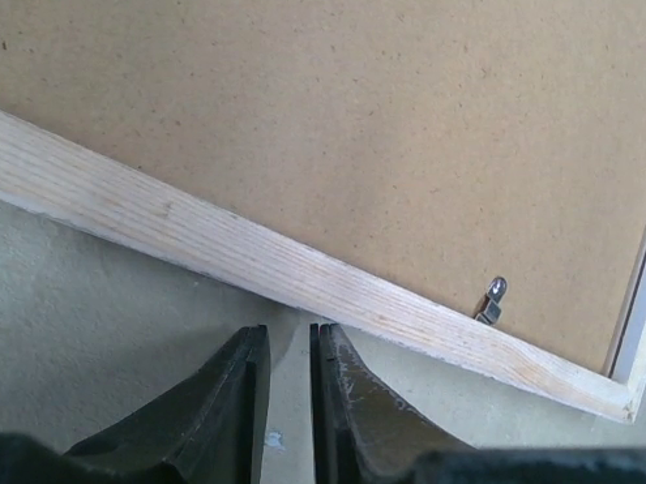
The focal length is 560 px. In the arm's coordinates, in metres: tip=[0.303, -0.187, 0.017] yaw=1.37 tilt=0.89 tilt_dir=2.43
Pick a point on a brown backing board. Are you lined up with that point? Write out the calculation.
Brown backing board: at (402, 88)
Going straight down, the gripper lands at: (276, 332)
Offset right in the picture ~ 0.043 m
Offset up in the picture ~ 0.070 m
Picture right, in the arm's axes = (cos(yaw), sin(yaw)) = (cos(1.37), sin(1.37)) = (0.199, 0.980)
Picture up, in the arm's axes = (-sin(yaw), cos(yaw)) = (-0.980, 0.199)
Move = offset right * picture right + offset up * picture up = 0.043 * (0.199, 0.980) + 0.070 * (-0.980, 0.199) = (-0.060, 0.056) m
Goal = tip + move = (0.303, -0.187) + (-0.060, 0.056) = (0.243, -0.131) m
Length of the move = sqrt((-0.060)**2 + 0.056**2) = 0.082 m
Lined up (within 0.02 m)? 0.082 >= 0.02, so no
